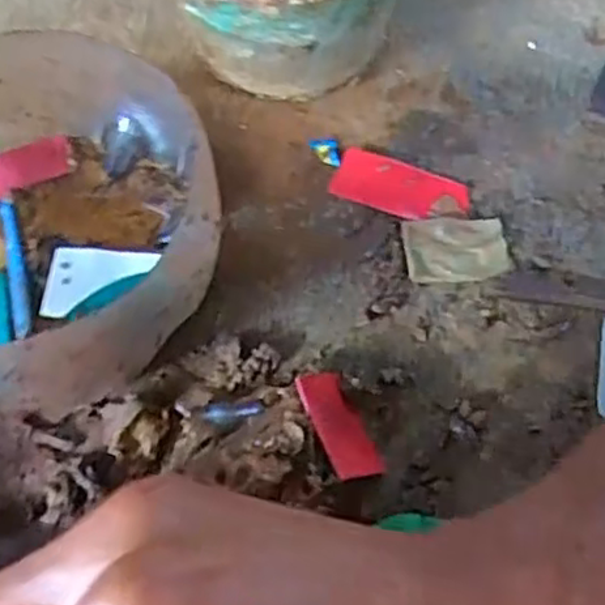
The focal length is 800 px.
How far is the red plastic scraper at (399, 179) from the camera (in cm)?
62.5
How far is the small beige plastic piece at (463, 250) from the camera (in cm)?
59.3
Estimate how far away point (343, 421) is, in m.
0.502
